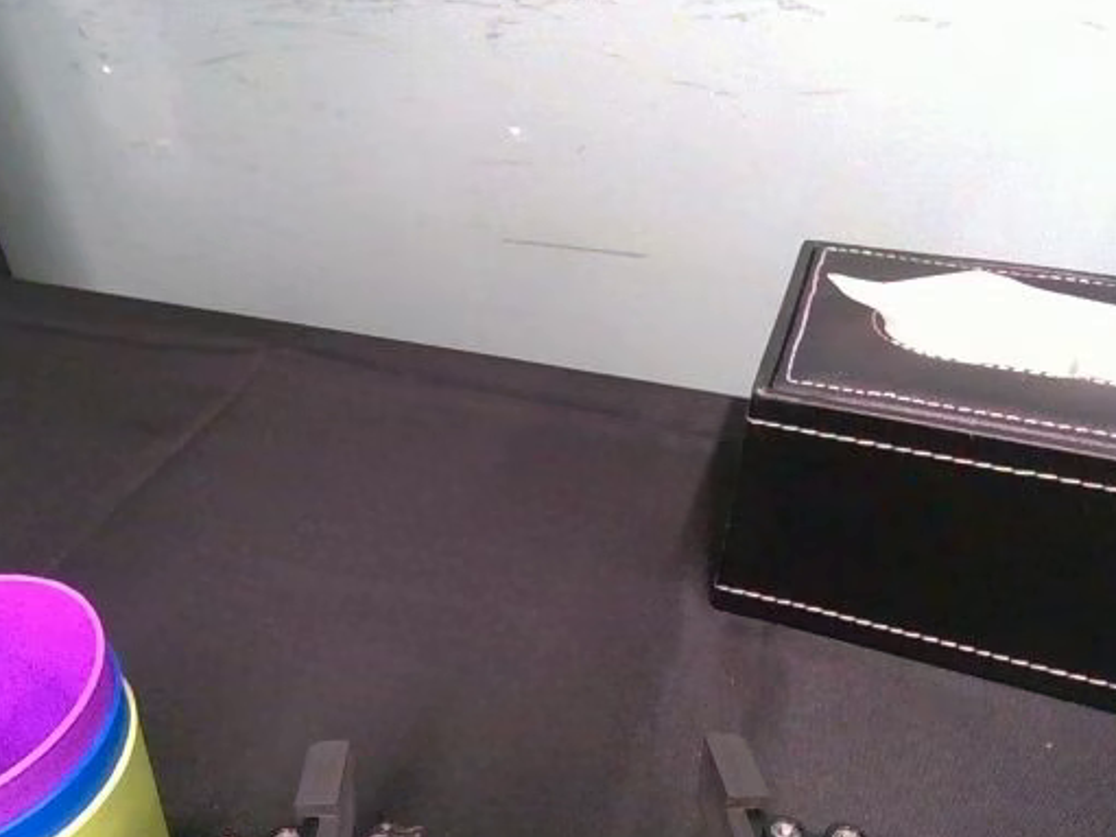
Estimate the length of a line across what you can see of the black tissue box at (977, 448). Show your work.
Physical span ≈ 14.2 cm
Endpoints: (934, 661), (1015, 265)
Span in pixels = √((1015 - 934)² + (661 - 265)²) = 404 px
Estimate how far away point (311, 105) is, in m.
0.726
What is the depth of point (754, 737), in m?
0.279
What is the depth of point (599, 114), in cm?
63.5
